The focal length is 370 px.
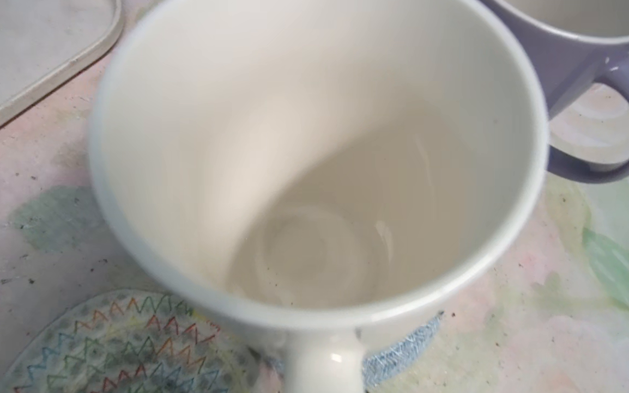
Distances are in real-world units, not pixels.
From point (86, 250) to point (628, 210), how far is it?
0.936 ft

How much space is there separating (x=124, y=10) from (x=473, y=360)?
0.258m

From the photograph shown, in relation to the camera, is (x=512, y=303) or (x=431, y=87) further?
(x=512, y=303)

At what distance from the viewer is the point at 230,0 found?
0.253 ft

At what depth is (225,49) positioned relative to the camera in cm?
8.2

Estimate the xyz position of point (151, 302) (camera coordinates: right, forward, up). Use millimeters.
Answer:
(-70, 161, -43)

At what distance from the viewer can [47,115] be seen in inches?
7.54

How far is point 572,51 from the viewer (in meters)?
0.120

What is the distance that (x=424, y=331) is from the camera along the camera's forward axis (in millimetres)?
166

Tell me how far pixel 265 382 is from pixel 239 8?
13.2cm

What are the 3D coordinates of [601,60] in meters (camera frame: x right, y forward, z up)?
(0.100, 0.124, 0.044)

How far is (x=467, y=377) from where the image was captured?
6.50 inches

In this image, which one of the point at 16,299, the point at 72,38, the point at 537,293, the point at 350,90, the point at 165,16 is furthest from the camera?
the point at 72,38

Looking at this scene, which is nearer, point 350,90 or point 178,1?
point 178,1

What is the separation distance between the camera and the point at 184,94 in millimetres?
80

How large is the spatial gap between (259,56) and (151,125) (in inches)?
1.17

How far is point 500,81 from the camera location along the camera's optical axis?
0.072 m

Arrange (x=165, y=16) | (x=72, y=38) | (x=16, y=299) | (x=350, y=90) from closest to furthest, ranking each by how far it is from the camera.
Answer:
(x=165, y=16) < (x=350, y=90) < (x=16, y=299) < (x=72, y=38)

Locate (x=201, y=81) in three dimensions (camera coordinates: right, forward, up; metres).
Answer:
(-0.025, 0.082, 0.024)

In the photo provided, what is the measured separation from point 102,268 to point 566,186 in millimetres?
245

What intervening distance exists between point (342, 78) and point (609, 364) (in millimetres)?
187

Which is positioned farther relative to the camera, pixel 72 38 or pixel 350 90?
pixel 72 38

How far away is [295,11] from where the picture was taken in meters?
0.084
